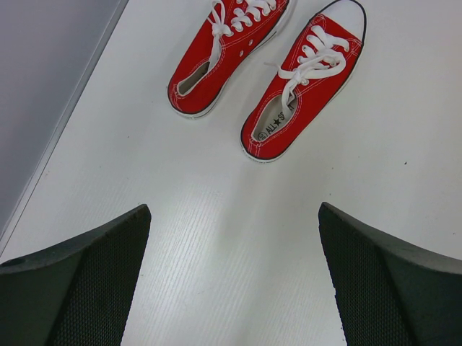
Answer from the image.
Sliding the red canvas sneaker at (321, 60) toward the shoe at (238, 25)? Push it left or right, as the camera sees it? Format: JSON
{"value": "left"}
Would a leftward sideways sweep of the gripper, in the camera's view, be the direction that could clip the red canvas sneaker? Format: JSON
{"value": "no"}
